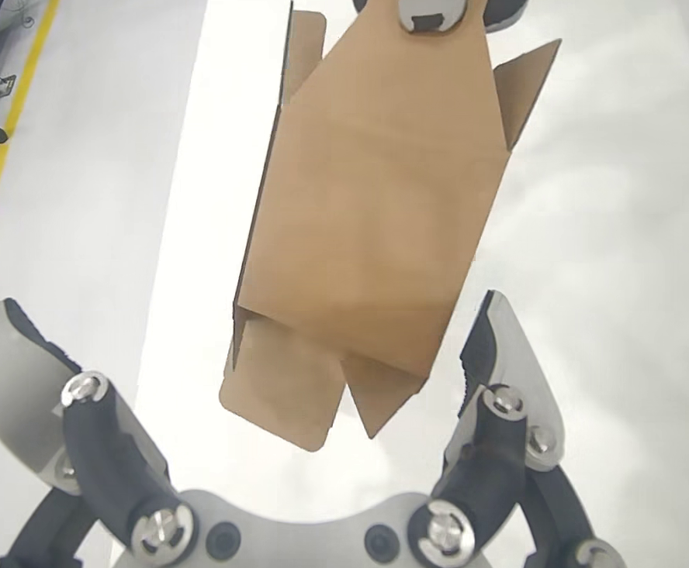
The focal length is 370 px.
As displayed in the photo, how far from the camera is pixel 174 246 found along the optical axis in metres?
0.426

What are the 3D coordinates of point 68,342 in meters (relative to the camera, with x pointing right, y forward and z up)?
(-0.926, 1.144, -0.200)

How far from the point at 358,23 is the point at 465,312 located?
285mm

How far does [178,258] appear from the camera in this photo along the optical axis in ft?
1.384

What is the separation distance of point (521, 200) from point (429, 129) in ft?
0.983

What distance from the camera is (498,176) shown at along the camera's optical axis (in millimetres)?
118

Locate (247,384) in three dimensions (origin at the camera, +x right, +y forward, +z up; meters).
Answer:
(-0.043, 0.162, -0.045)

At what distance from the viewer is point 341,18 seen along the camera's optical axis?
47.3cm

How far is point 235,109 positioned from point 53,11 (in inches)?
85.25

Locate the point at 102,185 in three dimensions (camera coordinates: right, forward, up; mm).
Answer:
(-902, 1284, 370)

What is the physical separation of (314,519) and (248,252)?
29.6cm

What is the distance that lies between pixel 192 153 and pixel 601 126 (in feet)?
1.508

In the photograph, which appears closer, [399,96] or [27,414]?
[27,414]

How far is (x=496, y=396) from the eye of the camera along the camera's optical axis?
0.284ft

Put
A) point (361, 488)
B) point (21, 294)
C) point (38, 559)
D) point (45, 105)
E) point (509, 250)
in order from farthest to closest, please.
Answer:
point (45, 105) > point (21, 294) > point (509, 250) > point (361, 488) > point (38, 559)

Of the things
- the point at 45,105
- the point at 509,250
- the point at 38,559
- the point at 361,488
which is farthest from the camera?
the point at 45,105

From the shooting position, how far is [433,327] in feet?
0.419

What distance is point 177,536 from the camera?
0.177 ft

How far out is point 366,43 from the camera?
0.403ft

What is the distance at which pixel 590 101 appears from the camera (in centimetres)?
39.5

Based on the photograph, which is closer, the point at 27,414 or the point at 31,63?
the point at 27,414

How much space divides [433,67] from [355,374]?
0.358 ft

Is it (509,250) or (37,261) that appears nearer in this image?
(509,250)
